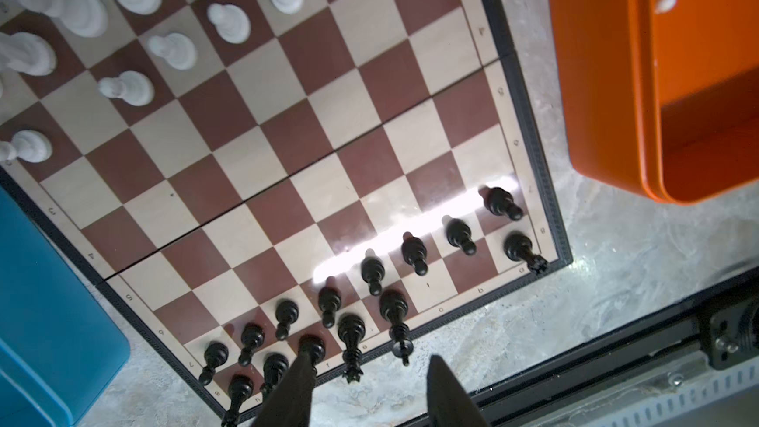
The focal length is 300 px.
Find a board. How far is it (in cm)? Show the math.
Location: (217, 200)
Edge pixels: (27, 210), (517, 64)
Apparent span = sqrt((517 - 27)^2 + (210 - 64)^2) = 511 px
Real span ≈ 29.1 cm
Depth = focal length * real span / apparent span = 300 * 29.1 / 511 = 17.1 cm
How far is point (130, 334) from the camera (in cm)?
22.0
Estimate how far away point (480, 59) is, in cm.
16.3
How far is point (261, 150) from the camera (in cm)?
17.0
